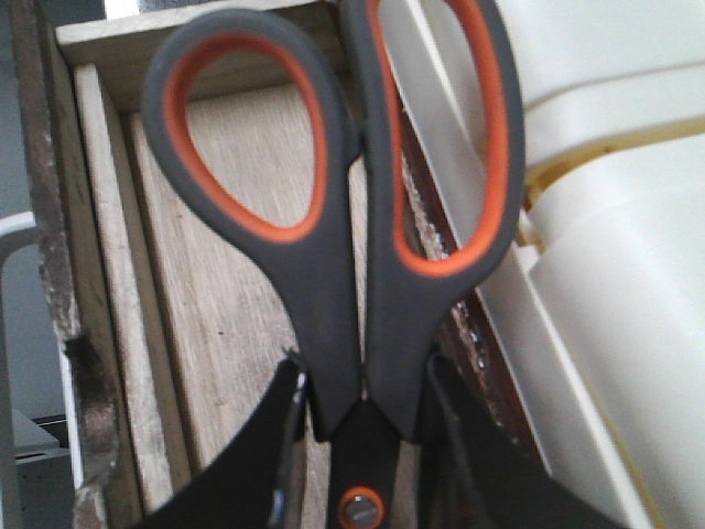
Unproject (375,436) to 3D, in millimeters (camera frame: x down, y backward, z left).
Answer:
(31, -91, -3)

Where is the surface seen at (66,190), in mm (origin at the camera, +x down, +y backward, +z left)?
(-21, -178, 95)

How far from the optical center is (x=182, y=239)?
239 mm

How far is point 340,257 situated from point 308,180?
0.154 meters

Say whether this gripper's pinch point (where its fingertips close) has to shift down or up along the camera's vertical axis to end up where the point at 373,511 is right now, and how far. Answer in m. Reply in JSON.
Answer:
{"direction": "down", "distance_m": 0.018}

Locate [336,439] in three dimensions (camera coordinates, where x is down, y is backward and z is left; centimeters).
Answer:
(2.8, -8.3, 0.3)

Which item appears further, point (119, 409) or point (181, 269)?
point (181, 269)

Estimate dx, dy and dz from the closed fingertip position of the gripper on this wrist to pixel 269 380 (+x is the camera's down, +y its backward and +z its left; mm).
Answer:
(20, -102, 36)

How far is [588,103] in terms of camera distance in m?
0.112

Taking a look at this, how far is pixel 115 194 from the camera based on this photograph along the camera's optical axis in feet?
0.673

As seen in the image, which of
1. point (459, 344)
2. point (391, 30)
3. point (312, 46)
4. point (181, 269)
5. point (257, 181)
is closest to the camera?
point (312, 46)

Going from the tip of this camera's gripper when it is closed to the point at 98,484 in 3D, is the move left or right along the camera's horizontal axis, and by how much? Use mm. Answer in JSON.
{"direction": "left", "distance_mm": 69}

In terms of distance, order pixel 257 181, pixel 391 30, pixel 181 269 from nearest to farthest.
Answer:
pixel 391 30
pixel 181 269
pixel 257 181

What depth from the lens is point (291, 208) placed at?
0.247 meters

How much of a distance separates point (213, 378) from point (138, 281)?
1.97 inches

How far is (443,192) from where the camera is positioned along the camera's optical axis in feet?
0.518

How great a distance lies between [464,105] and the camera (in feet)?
0.434

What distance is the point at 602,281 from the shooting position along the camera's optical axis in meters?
0.097

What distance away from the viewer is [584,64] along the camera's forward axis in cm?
11.5

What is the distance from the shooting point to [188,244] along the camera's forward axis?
0.239 meters

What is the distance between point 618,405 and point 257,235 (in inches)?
2.88

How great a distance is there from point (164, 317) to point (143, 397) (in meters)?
0.053

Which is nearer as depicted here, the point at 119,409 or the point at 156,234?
the point at 119,409

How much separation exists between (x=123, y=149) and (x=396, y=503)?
22.2cm

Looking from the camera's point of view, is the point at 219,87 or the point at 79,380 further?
the point at 219,87

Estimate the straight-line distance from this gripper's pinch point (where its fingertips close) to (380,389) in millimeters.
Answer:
19

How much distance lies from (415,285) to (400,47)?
8.8cm
